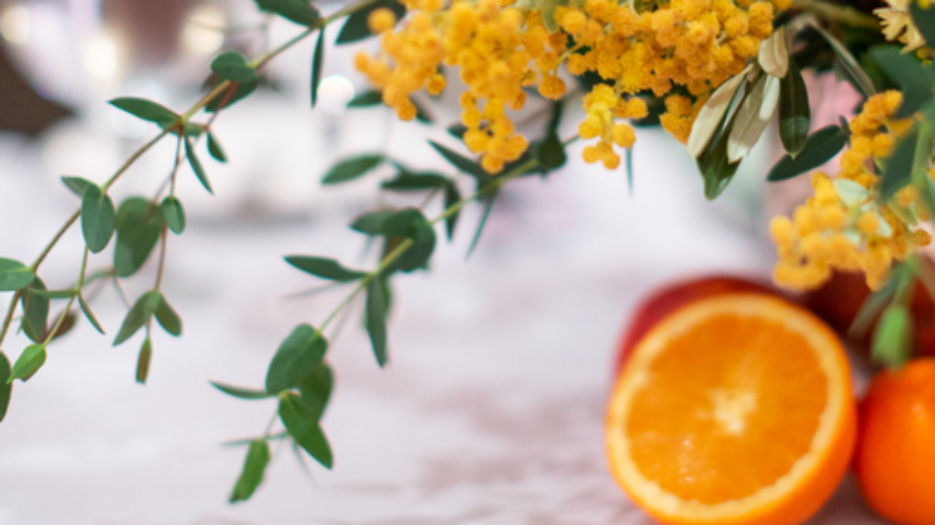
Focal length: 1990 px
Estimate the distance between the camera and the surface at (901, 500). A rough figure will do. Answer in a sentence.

The camera is separated from the surface at (901, 500) by 565 millimeters.

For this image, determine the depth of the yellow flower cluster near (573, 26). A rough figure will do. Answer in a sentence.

From the lens, the yellow flower cluster near (573, 26) is about 482 millimeters away.

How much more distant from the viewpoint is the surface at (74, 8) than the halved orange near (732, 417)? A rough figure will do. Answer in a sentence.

Depth-wise, the surface at (74, 8) exceeds the halved orange near (732, 417) by 225 millimeters.

